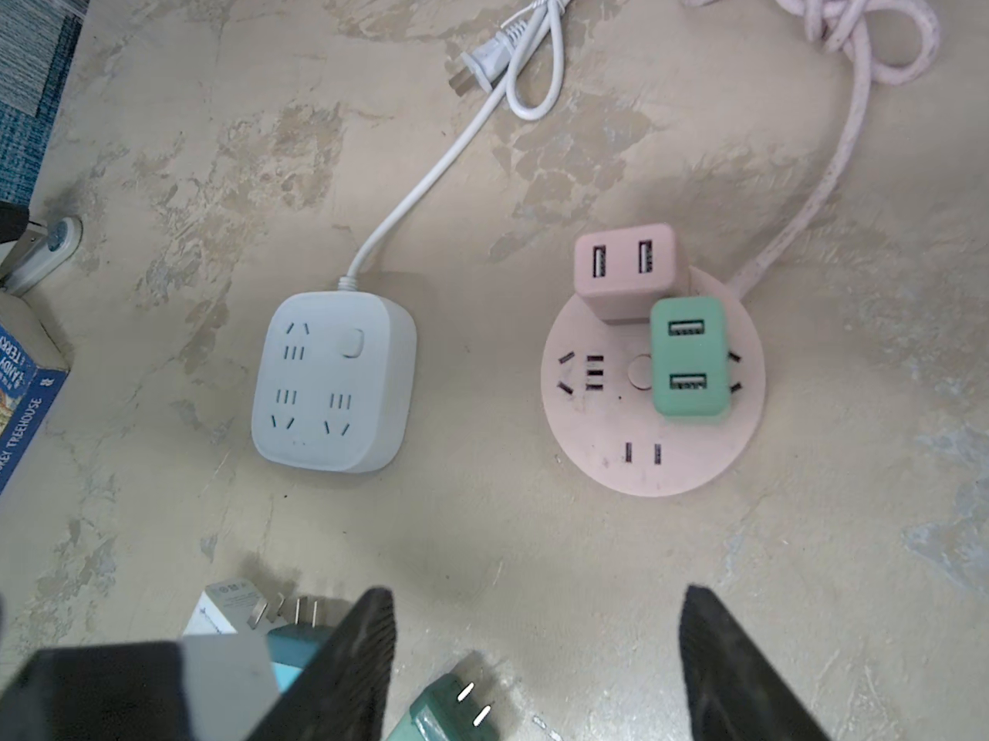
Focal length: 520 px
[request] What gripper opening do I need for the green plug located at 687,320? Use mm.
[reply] Around 26 mm across.
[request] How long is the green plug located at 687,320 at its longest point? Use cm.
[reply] Roughly 4.0 cm.
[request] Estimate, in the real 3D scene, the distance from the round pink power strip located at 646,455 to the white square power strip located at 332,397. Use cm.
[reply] 18.0 cm
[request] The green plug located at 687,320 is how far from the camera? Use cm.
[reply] Approximately 18.6 cm.
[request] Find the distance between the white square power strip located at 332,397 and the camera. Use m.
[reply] Its depth is about 0.298 m.
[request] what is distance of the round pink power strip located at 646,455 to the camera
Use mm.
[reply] Somewhere near 226 mm.
